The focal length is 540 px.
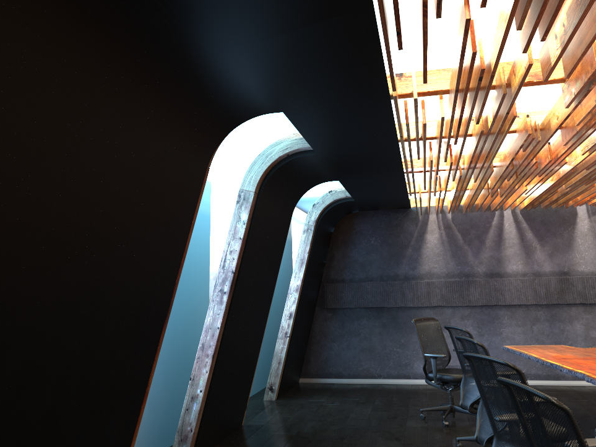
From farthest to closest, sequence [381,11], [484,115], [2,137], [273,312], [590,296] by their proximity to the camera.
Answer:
[273,312], [590,296], [484,115], [381,11], [2,137]

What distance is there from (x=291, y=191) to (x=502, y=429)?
12.9ft

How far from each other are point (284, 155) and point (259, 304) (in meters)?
1.99

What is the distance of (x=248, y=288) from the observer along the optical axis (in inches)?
245

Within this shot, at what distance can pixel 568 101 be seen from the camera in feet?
12.9

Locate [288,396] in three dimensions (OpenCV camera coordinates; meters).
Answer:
(-0.15, 2.72, 9.13)

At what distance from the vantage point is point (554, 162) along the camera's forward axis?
5.93 m

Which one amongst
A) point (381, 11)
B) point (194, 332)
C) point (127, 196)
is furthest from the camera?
point (194, 332)

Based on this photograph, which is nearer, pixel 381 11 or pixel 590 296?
pixel 381 11

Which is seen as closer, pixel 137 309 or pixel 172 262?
pixel 137 309

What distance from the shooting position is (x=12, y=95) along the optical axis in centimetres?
234

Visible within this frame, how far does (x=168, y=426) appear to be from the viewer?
6338 mm

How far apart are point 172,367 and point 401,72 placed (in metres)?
4.15

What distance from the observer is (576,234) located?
9.62 meters

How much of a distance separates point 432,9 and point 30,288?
3110 millimetres

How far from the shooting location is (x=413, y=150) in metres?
7.88

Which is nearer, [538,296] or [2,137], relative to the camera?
[2,137]

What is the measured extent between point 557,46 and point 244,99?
7.04ft

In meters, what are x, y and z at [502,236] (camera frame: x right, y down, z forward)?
(3.67, 0.22, 9.89)

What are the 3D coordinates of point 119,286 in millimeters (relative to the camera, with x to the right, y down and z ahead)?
(-1152, 402, 3591)

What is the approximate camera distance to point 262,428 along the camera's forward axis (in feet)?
23.3

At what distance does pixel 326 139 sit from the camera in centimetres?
521

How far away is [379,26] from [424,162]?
2.10 meters
